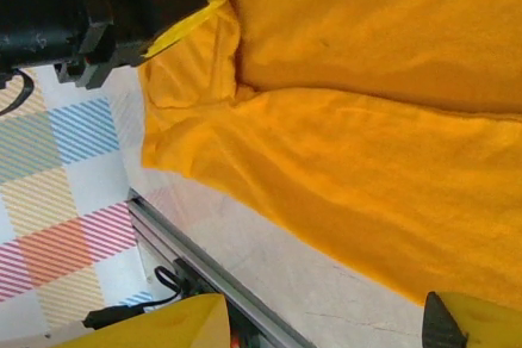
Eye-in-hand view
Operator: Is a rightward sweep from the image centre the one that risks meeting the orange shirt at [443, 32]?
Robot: yes
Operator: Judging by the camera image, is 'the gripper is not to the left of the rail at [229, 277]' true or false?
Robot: true
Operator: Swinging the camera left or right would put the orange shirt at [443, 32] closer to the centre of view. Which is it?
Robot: right
